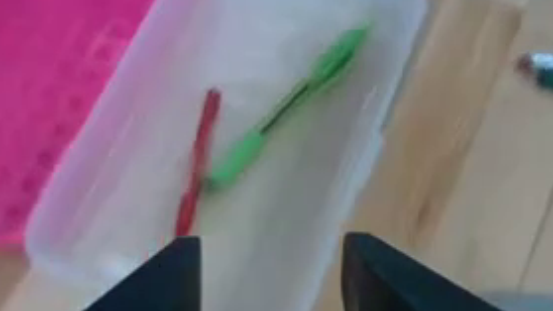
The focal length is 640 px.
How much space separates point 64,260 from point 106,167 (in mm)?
53

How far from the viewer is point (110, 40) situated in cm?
36.4

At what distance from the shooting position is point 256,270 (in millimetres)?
312

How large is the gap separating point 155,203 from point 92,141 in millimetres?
45

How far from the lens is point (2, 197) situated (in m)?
0.326

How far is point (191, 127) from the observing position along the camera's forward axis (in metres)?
0.341

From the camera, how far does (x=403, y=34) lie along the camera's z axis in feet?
1.139

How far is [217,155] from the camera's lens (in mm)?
336

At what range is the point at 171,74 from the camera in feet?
1.156

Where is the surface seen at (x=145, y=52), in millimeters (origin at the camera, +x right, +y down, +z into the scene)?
(-69, -54, 332)

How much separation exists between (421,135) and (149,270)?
27.6 cm

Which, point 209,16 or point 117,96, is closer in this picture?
point 117,96

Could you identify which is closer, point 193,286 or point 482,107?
point 193,286

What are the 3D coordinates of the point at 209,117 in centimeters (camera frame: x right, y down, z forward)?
(-3.7, -2.0, 34.0)

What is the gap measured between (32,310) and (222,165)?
0.390ft

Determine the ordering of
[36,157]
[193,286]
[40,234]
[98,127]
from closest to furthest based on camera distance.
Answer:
1. [193,286]
2. [40,234]
3. [98,127]
4. [36,157]

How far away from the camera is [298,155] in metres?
0.338

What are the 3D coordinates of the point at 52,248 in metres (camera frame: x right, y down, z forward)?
(-0.106, 0.044, 0.295)

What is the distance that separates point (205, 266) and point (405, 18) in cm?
17.0

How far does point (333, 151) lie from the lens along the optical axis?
339mm

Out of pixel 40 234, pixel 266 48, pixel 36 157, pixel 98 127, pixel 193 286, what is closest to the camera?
pixel 193 286

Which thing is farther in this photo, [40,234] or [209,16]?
[209,16]

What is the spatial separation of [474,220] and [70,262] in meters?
0.200
